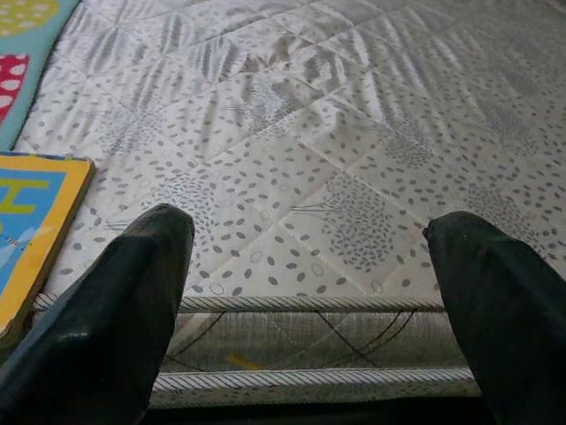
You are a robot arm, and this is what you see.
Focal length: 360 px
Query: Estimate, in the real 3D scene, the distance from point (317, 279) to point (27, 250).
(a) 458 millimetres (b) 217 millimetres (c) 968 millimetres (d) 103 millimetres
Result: b
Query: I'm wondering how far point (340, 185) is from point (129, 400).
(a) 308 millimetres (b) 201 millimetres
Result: a
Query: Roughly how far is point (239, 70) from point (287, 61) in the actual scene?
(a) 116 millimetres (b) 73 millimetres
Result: b
